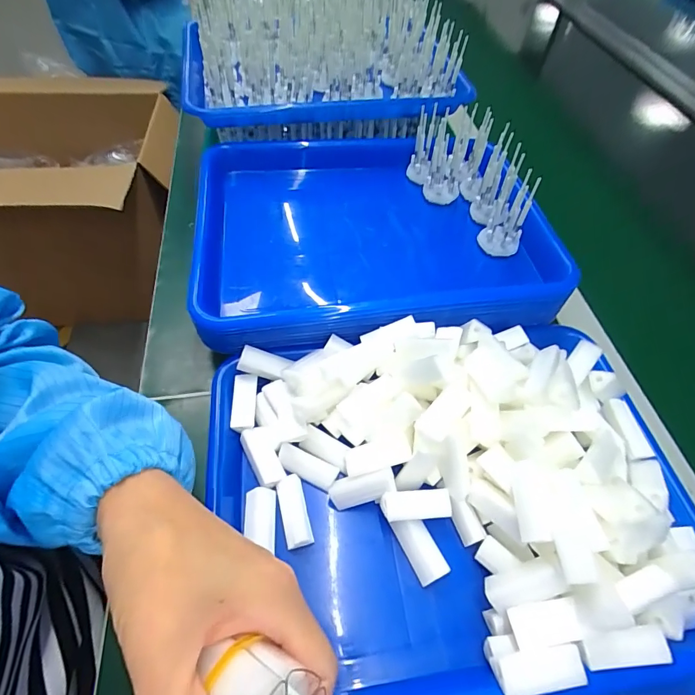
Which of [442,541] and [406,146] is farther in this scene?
[406,146]

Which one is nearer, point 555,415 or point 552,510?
point 552,510

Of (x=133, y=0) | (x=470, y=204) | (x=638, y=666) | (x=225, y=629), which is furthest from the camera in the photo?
(x=133, y=0)

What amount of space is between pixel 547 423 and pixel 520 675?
0.468 feet

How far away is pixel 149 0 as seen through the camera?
3.604 ft

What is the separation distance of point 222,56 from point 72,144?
97.0 cm

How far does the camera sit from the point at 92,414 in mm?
209

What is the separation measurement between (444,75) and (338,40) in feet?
0.44

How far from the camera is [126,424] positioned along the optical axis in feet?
0.75

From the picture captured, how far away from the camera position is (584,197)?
187.5 centimetres

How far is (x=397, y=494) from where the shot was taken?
27.6cm

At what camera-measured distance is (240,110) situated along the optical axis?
16.71 inches

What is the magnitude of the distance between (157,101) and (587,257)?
198.9cm

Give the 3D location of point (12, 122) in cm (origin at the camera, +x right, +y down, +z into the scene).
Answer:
(-89.9, -60.3, 110.2)

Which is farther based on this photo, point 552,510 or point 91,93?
point 91,93

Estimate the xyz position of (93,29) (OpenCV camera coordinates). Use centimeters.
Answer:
(-73.6, -92.2, 119.0)

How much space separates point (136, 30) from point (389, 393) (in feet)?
4.51

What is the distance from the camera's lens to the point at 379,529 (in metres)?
0.29

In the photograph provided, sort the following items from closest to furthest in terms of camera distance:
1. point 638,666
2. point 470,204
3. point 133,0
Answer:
point 638,666 → point 470,204 → point 133,0

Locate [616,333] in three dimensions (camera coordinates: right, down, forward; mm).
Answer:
(1322, -71, 2021)

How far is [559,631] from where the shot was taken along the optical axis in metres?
0.23

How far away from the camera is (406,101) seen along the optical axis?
0.46 meters

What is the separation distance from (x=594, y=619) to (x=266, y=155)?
0.48m
